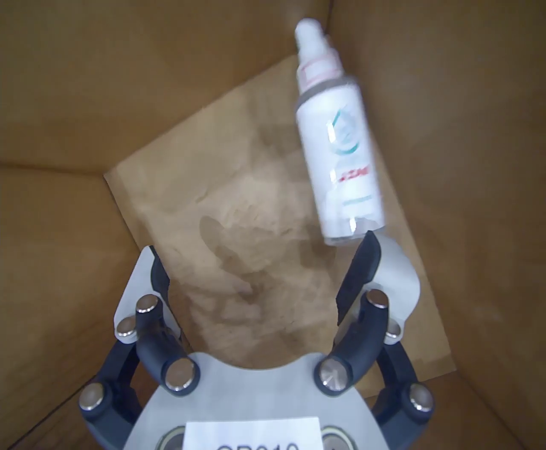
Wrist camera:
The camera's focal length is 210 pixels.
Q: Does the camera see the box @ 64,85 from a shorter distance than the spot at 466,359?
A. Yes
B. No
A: A
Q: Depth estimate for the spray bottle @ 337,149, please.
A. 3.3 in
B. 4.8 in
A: B
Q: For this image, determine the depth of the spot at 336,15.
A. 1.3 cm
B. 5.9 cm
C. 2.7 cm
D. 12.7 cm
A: D
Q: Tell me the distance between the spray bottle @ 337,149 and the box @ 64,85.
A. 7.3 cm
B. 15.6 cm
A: B
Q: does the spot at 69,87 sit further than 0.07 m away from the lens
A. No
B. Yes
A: B
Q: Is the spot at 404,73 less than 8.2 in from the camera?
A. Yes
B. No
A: A
